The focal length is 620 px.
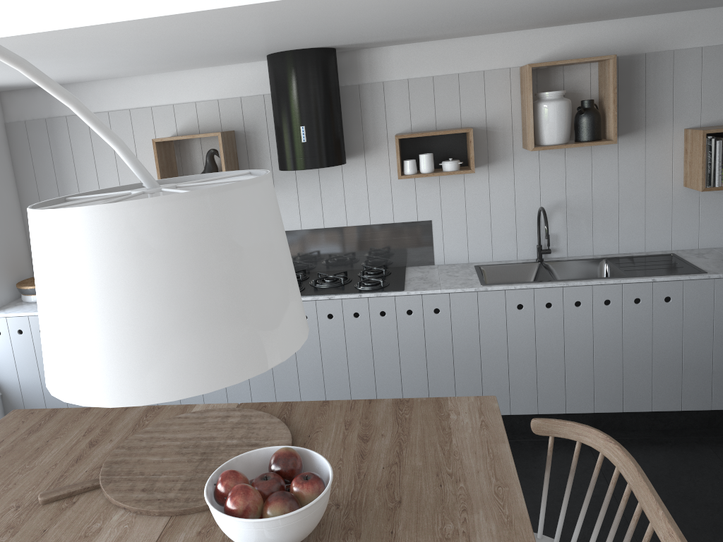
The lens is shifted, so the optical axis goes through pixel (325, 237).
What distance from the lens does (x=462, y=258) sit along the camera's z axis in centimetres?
402

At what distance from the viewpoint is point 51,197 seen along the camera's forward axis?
434 cm

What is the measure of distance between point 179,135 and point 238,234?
337 cm

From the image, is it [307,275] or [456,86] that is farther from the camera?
[307,275]

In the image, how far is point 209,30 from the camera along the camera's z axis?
251cm

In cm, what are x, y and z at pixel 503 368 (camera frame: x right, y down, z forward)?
(102, 75, 355)

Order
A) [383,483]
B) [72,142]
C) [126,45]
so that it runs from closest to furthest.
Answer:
1. [383,483]
2. [126,45]
3. [72,142]

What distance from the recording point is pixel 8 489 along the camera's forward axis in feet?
6.26

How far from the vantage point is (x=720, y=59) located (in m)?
3.58

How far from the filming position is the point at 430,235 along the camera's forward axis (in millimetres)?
4022

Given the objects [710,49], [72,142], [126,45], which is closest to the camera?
[126,45]

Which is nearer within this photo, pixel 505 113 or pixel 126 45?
pixel 126 45

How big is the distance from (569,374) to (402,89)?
1.94 meters

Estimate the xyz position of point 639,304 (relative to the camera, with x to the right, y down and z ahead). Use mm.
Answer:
(1694, 361, 3365)

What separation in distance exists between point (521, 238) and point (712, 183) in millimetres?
1082

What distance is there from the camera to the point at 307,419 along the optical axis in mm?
2157

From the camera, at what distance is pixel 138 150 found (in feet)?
13.7

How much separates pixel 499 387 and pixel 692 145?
1.78 meters

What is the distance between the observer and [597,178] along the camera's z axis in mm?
3807

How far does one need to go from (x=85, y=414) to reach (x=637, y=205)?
3.28 meters

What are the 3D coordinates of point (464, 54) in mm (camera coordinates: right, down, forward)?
(837, -1109, 3780)

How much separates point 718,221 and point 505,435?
8.77 ft

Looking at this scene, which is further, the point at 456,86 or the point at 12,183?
the point at 12,183
